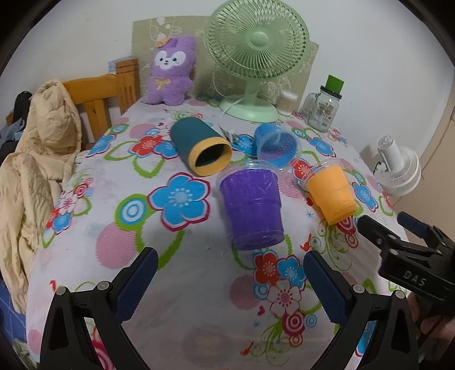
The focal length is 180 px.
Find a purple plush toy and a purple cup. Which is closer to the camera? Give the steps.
Purple plush toy: pixel (171, 73), depth ≈ 36.1 cm
Purple cup: pixel (251, 208), depth ≈ 16.5 cm
Comparison: 16.5 < 36.1
Closer: purple cup
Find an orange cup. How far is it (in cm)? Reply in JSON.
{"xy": [331, 193], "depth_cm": 21.3}
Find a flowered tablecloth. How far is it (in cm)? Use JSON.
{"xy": [181, 284], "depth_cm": 15.8}
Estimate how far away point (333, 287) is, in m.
0.068
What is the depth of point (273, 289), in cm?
16.7
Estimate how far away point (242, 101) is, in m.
0.435
